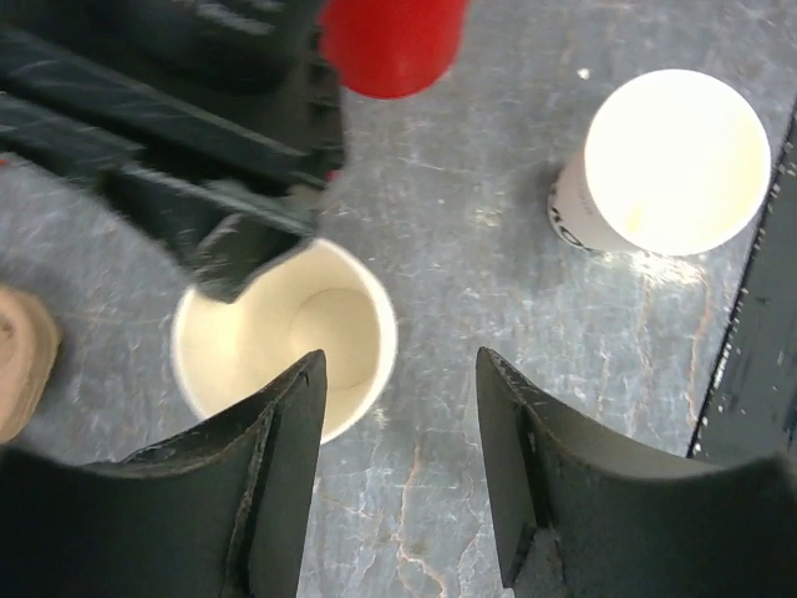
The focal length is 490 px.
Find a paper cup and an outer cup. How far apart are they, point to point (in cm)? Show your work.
Paper cup: at (635, 175), depth ≈ 25.1 cm
Outer cup: at (389, 46), depth ≈ 28.0 cm
Offset in the image plane ≈ 15.2 cm
Depth offset = 28.0 − 25.1 = 2.9 cm
Straight-line distance = √(offset in the image plane² + depth offset²) = √(15.2² + 2.9²) = 15.5 cm
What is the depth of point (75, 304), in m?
0.341
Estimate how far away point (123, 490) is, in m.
0.045
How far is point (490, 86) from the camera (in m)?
0.344
